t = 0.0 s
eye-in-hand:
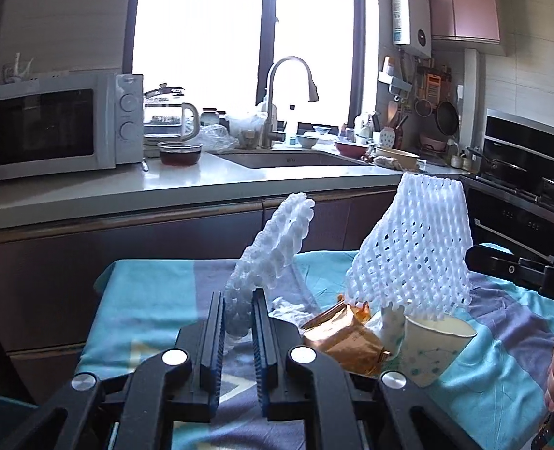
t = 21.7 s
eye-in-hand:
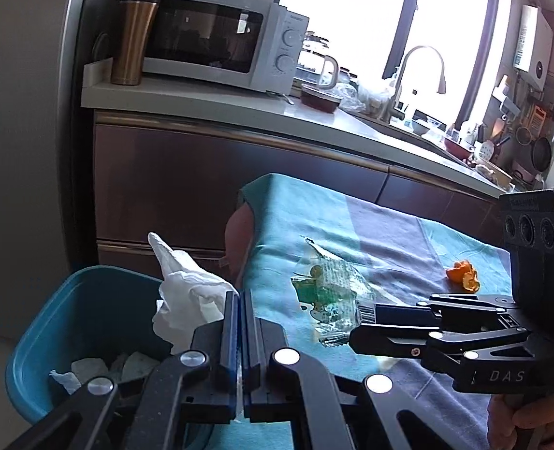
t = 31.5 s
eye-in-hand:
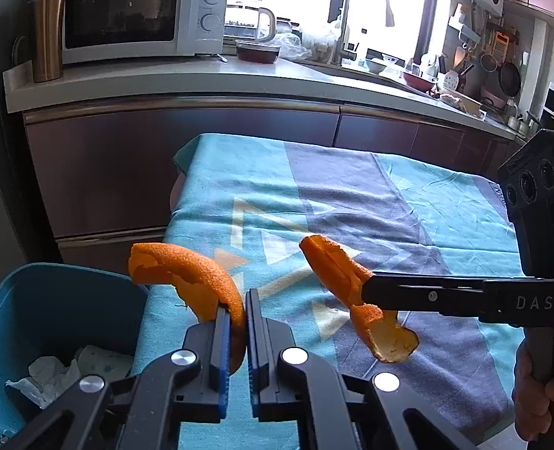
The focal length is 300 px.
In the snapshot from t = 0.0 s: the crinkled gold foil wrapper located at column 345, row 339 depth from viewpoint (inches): 11.2
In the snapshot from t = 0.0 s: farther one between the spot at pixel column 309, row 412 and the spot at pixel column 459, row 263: spot at pixel column 459, row 263
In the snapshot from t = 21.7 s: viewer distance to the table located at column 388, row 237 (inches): 17.9
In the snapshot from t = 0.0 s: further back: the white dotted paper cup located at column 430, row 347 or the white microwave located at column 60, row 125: white microwave
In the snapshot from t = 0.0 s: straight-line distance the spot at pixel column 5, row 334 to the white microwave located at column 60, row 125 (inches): 20.9
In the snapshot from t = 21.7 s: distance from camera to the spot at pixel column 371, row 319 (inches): 6.8
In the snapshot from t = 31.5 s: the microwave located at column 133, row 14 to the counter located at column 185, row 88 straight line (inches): 10.8
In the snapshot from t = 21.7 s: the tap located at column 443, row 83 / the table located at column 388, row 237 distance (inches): 36.3
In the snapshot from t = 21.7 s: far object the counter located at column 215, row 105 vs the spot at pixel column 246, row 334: counter located at column 215, row 105
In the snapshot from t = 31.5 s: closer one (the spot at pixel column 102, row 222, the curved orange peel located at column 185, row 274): curved orange peel located at column 185, row 274
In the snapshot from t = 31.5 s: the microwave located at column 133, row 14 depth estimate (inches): 19.9
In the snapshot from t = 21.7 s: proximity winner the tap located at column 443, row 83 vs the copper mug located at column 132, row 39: copper mug
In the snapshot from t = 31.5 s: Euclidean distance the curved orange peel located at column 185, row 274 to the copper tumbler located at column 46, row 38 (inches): 23.6
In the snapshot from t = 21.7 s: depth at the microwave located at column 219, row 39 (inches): 24.5
